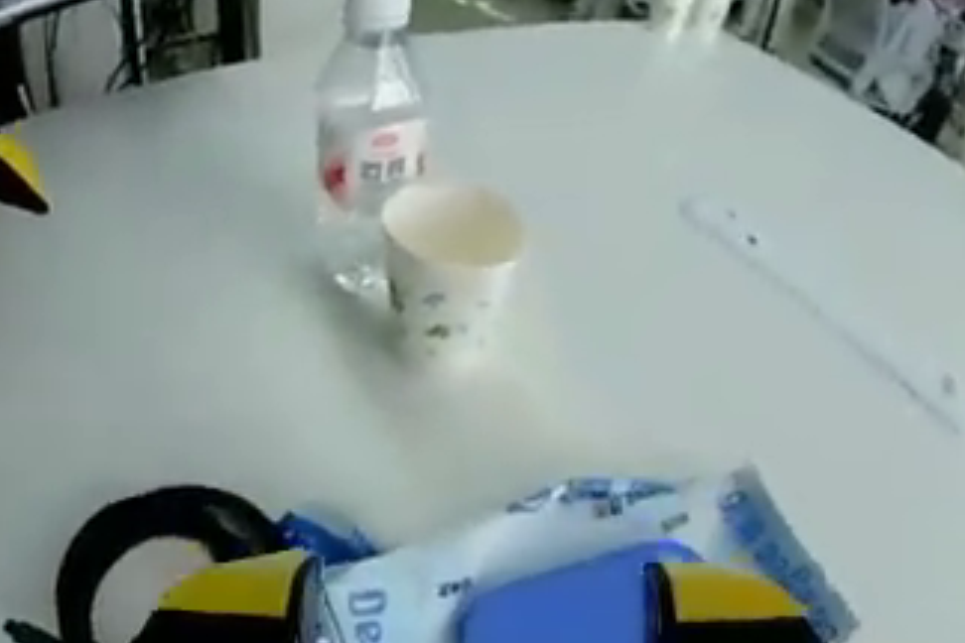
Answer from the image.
(1) Were the photo printed and hung upside down on a wall, which of the cup at (454, 233) or the bottle at (373, 129) would be seen nearer the ceiling?
Solution: the cup
(2) If this photo were rotated 180 degrees, which would then sit nearer the bottom edge, the cup at (454, 233) or the bottle at (373, 129)?
Solution: the bottle
